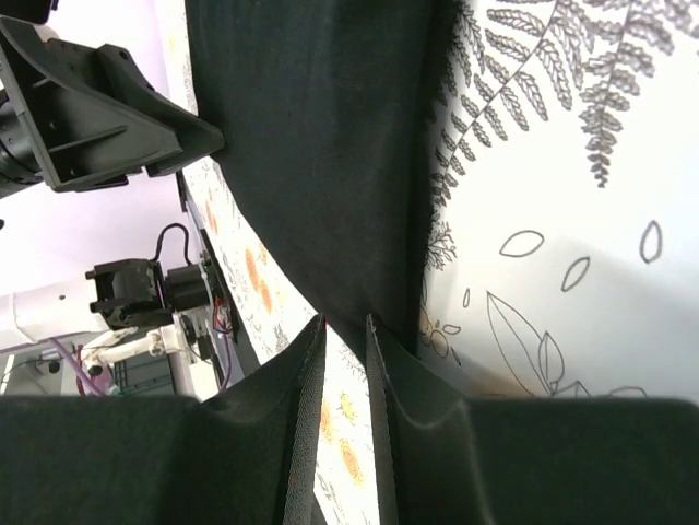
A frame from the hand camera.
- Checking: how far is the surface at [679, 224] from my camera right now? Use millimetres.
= 61
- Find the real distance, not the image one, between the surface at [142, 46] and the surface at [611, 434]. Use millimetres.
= 802
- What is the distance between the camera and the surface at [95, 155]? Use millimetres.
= 272
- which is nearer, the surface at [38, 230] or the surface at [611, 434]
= surface at [611, 434]
